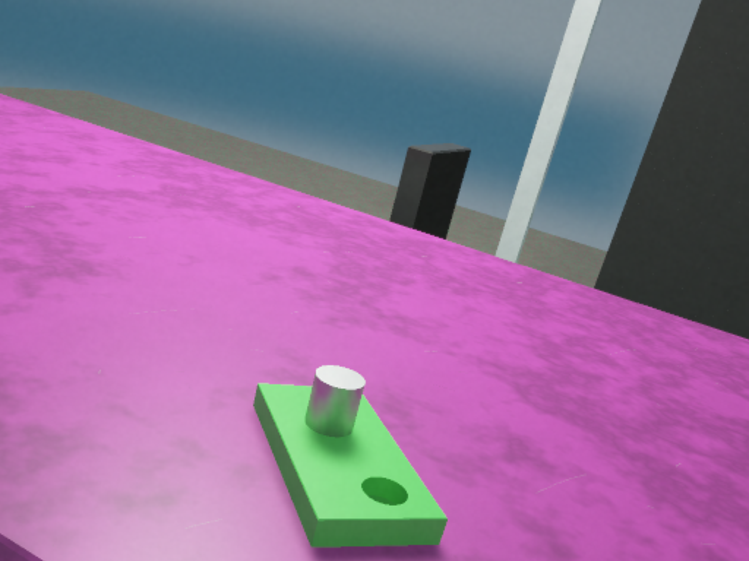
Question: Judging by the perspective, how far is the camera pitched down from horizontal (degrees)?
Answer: 17

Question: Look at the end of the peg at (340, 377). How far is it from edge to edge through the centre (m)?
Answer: 0.028

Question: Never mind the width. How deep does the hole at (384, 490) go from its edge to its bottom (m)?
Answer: 0.012

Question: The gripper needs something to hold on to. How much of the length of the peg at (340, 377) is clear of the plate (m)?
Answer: 0.030

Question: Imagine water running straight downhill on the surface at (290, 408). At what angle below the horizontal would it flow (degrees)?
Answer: 0

